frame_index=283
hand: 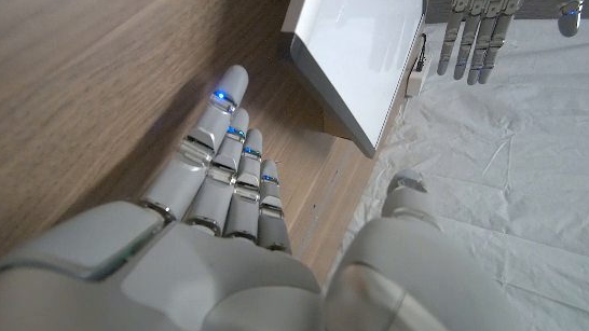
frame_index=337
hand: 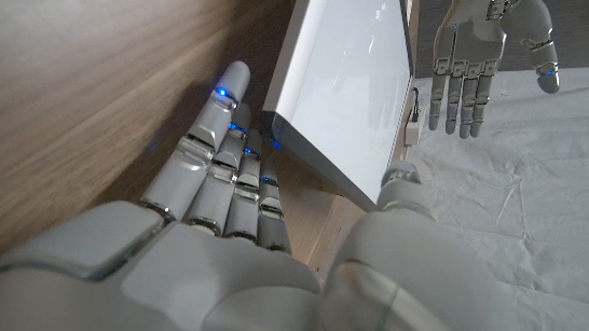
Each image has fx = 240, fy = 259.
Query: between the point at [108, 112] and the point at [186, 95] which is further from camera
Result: the point at [186, 95]
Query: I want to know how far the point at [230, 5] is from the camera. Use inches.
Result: approximately 7in
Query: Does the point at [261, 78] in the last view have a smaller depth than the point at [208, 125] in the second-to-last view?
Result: no
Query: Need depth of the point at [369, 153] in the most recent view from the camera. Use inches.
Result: approximately 11in
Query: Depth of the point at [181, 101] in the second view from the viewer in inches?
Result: approximately 6in
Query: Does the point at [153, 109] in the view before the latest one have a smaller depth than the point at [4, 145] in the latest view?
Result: no
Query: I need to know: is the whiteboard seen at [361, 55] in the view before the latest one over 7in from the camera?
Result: yes
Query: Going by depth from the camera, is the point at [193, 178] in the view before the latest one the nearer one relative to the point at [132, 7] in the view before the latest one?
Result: yes
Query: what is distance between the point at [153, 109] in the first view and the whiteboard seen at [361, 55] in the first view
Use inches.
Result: approximately 7in
